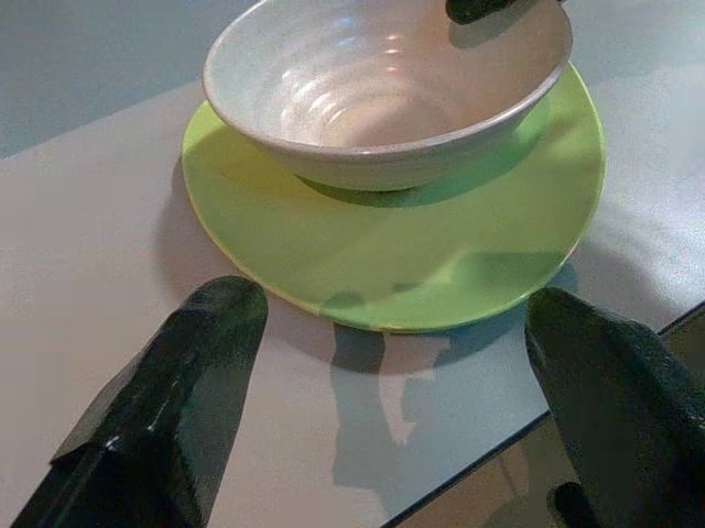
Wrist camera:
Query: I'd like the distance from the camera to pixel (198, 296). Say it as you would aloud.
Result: nine centimetres
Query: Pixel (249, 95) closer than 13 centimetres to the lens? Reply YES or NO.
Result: NO
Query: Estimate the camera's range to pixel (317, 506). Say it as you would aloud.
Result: fourteen centimetres
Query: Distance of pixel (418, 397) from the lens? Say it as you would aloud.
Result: sixteen centimetres
